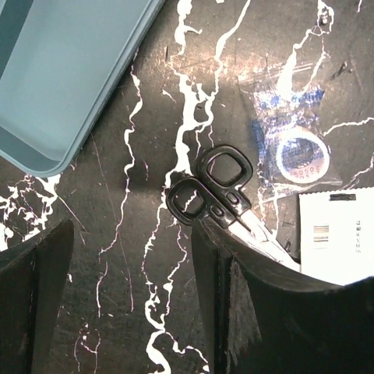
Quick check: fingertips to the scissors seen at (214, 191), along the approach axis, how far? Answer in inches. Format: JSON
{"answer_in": 1.9}

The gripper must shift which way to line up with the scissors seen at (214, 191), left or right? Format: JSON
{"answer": "right"}

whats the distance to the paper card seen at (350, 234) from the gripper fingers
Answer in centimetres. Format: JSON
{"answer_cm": 15.0}

